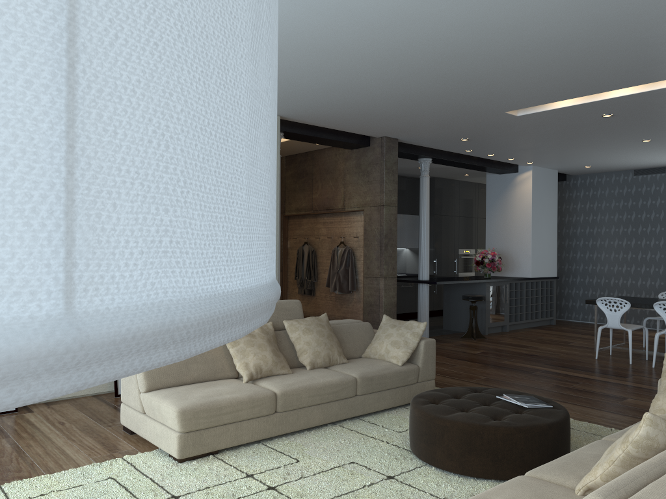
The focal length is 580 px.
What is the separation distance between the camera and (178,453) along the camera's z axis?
3676 millimetres

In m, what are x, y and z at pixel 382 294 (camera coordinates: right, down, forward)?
(0.68, 0.62, 8.04)

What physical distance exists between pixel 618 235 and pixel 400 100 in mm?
7087

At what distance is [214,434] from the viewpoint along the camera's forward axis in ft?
12.6

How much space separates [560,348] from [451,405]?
17.0 ft

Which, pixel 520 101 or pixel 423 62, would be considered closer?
pixel 423 62

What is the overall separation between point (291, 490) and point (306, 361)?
1589 millimetres

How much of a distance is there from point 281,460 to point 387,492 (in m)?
0.80

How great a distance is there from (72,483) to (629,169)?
10864 millimetres

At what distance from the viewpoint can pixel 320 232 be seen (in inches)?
363

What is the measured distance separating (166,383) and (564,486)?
108 inches

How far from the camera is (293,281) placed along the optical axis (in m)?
9.77

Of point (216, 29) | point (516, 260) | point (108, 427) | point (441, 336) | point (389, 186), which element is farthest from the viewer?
point (516, 260)

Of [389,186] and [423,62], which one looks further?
[389,186]

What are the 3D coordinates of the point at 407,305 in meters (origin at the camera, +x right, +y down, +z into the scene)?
(1.51, 1.13, 11.72)

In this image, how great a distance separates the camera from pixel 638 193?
10.9 meters

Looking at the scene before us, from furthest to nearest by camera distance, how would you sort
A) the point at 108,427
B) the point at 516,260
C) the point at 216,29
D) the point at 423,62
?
1. the point at 516,260
2. the point at 423,62
3. the point at 108,427
4. the point at 216,29

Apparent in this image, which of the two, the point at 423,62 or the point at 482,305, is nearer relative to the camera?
the point at 423,62

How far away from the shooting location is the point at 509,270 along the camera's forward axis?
10.9m

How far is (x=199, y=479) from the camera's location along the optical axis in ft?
11.3

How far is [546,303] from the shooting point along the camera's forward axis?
11133 millimetres

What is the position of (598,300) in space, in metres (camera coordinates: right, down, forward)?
(3.48, 0.67, 7.55)

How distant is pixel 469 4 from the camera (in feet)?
12.3
